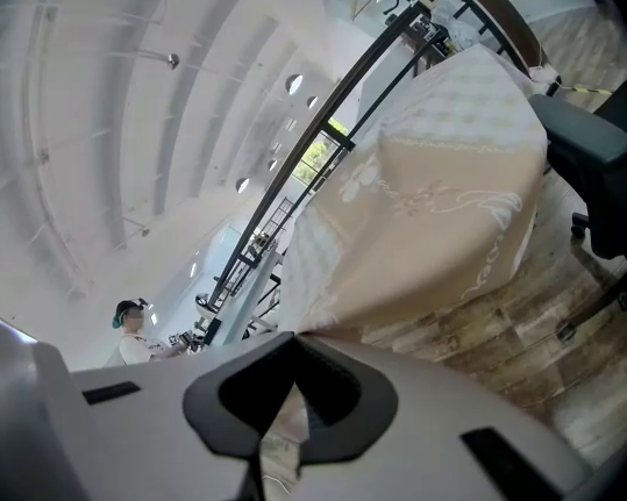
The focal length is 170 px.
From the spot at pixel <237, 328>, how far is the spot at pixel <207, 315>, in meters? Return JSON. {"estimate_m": 1.385}
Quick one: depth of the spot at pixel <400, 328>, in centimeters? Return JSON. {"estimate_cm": 86.5}
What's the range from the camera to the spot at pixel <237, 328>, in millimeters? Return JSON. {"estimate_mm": 755}
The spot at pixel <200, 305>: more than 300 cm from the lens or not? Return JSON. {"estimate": false}
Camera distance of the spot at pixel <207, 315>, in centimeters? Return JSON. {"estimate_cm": 176.5}
